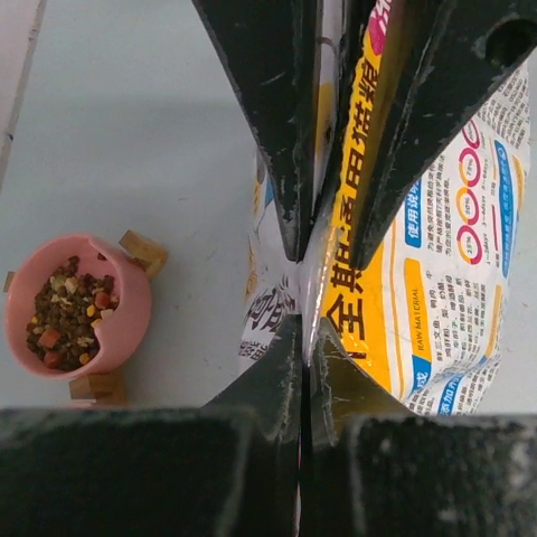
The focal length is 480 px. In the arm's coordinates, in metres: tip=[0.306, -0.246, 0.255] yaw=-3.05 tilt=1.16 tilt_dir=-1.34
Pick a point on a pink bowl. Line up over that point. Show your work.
Pink bowl: at (121, 330)
Spot straight below the gripper: (406, 372)
Offset right in the picture ≈ -0.226 m
Offset up in the picture ≈ 0.034 m
Picture right, in the arm's axes = (cos(yaw), sin(yaw)) = (cos(-3.05), sin(-3.05)) = (-0.996, -0.091)
Picture up, in the arm's axes = (-sin(yaw), cos(yaw)) = (0.091, -0.996)
Move = offset right · picture right + offset up · picture up = -0.226 · (-0.996, -0.091) + 0.034 · (0.091, -0.996) = (0.228, -0.013) m
Goal = tip + move = (0.306, -0.246) + (0.228, -0.013) = (0.534, -0.259) m
Length of the move = √(0.228² + (-0.013)²) = 0.228 m
Lined up already (within 0.02 m)? 0.228 ≥ 0.02, so no
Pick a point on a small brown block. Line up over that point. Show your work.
Small brown block: at (141, 246)
Spot straight below the gripper: (406, 372)
Offset right in the picture ≈ -0.220 m
Offset up in the picture ≈ 0.109 m
Picture right, in the arm's axes = (cos(yaw), sin(yaw)) = (cos(-3.05), sin(-3.05)) = (-0.996, -0.091)
Picture up, in the arm's axes = (-sin(yaw), cos(yaw)) = (0.091, -0.996)
Move = offset right · picture right + offset up · picture up = -0.220 · (-0.996, -0.091) + 0.109 · (0.091, -0.996) = (0.229, -0.089) m
Goal = tip + move = (0.306, -0.246) + (0.229, -0.089) = (0.535, -0.335) m
Length of the move = √(0.229² + (-0.089)²) = 0.246 m
Lined up already (within 0.02 m)? 0.246 ≥ 0.02, so no
